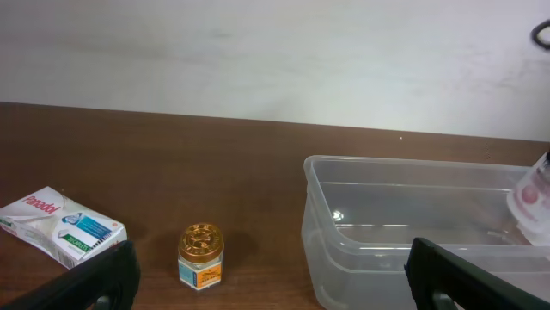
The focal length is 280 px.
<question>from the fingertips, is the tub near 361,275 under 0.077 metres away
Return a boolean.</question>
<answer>False</answer>
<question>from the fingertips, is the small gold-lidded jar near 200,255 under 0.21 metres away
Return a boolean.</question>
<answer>True</answer>
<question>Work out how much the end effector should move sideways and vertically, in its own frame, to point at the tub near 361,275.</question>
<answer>Right 0.070 metres, down 0.117 metres</answer>
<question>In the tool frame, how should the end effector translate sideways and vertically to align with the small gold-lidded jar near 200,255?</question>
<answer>Left 0.064 metres, down 0.109 metres</answer>
